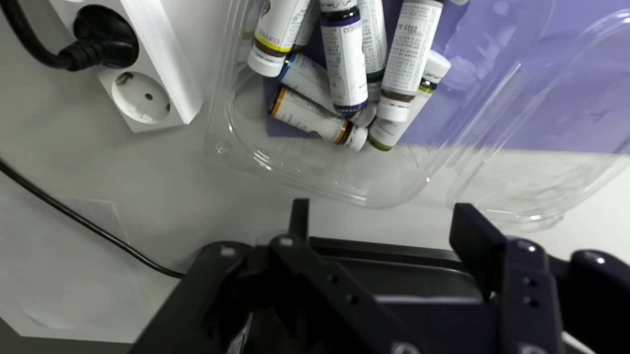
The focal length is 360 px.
> Between pixel <410, 92> and the bowl seen at <364, 196>, which is at greater depth? Answer in a sentence.
Of pixel <410, 92> and the bowl seen at <364, 196>, the more remote from the camera is the bowl seen at <364, 196>.
> checking depth order, pixel <9, 329> or pixel <315, 225> nearer the camera? Answer in a sentence.
Of pixel <9, 329> and pixel <315, 225>, the camera is closer to pixel <315, 225>.
> Find the real distance, not the image one, between pixel <311, 209> and the bowl seen at <364, 196>. Answer in a sentence.
Measured in 3D, the distance from pixel <311, 209> to the bowl seen at <364, 196> is 0.055 m.
